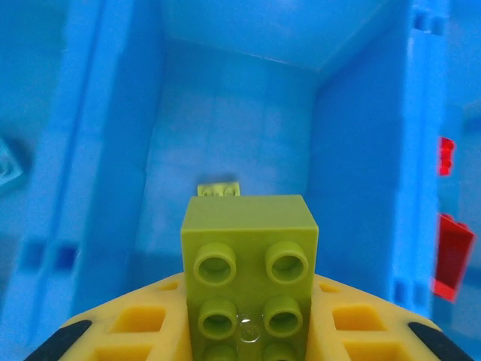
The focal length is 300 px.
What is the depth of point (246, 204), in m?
0.074
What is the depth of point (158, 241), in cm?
21.7
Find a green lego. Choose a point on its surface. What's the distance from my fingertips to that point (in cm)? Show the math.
Where the fingertips would meet: at (248, 291), depth ≈ 9.3 cm
Green lego: at (249, 247), depth ≈ 6.5 cm
Ahead = object depth − fingertip depth = 6.5 − 9.3 = -2.8 cm
Right of the fingertips ≈ 0.0 cm
Down from the fingertips ≈ -2.0 cm
Straight-line distance = √(ahead² + right² + down²) = √((-2.8)² + 0.0² + (-2.0)²) = 3.4 cm
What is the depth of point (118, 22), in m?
0.120
